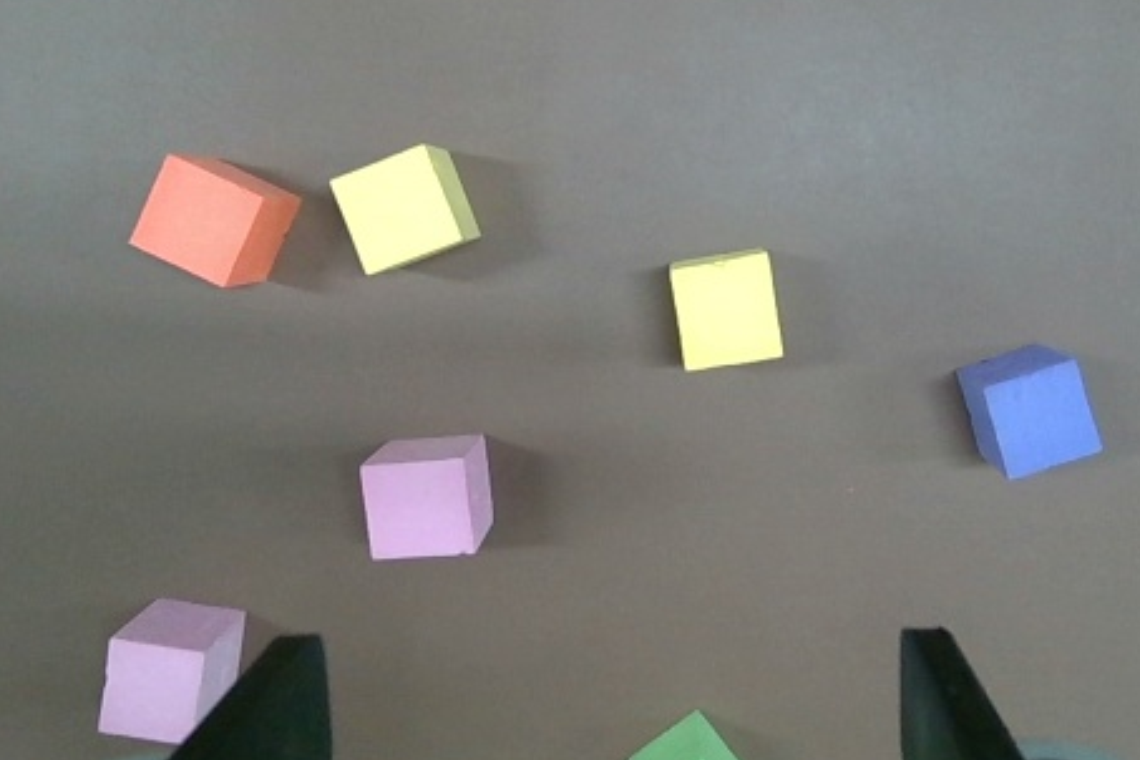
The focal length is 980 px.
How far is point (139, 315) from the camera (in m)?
0.632
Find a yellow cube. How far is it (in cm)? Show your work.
Position in the image: (403, 202)
Edge pixels: (386, 160), (423, 257)
Span in the image = √((423 - 386)² + (257 - 160)²) = 104 px
Physical span ≈ 5.9 cm
Distance from the camera = focal length × physical span / span in the image = 980 × 5.9 / 104 = 55.6 cm
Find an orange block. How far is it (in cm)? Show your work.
Position in the image: (212, 220)
Edge pixels: (193, 272), (237, 170)
Span in the image = √((237 - 193)² + (272 - 170)²) = 111 px
Physical span ≈ 6.5 cm
Distance from the camera = focal length × physical span / span in the image = 980 × 6.5 / 111 = 57.4 cm
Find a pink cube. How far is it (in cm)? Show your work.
Position in the image: (174, 655)
Edge pixels: (161, 741), (182, 602)
Span in the image = √((182 - 161)² + (741 - 602)²) = 141 px
Physical span ≈ 8.4 cm
Distance from the camera = focal length × physical span / span in the image = 980 × 8.4 / 141 = 58.4 cm
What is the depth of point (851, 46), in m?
0.612
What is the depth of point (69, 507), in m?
0.643
